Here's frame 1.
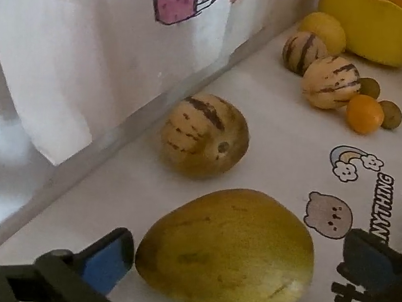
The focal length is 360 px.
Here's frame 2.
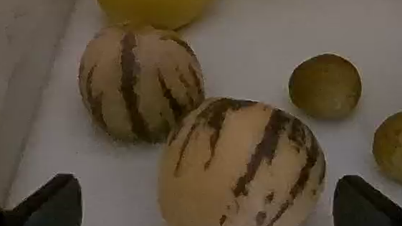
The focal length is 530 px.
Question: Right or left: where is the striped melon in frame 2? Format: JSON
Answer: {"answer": "left"}

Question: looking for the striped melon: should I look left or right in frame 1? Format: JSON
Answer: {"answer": "right"}

